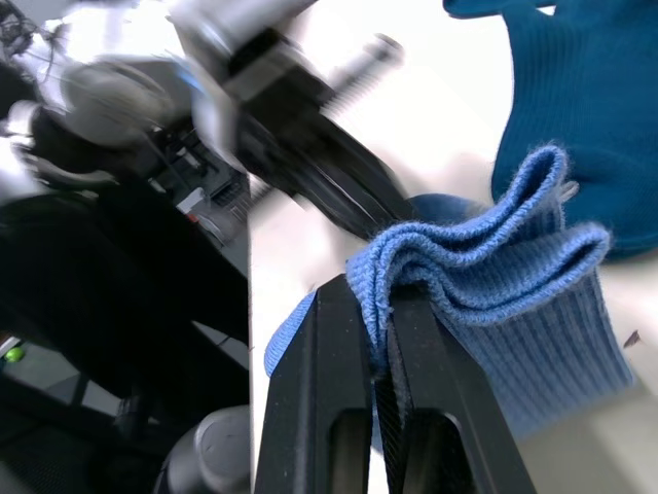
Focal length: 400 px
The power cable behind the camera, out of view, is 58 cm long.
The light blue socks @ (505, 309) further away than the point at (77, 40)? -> no
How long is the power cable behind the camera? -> The power cable behind the camera is 58 cm long.
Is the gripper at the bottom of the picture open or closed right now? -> Closed, pinching blue fabric
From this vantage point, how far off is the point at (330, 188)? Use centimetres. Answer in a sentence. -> It's 16.8 cm away.
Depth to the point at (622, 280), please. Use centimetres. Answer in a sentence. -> That's 15.0 cm.
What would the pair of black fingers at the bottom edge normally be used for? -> Gripping and holding objects
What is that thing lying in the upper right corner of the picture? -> It is a piece of dark teal, ribbed knit fabric.
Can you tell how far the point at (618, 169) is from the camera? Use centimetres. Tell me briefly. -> Depth: 16.7 cm.
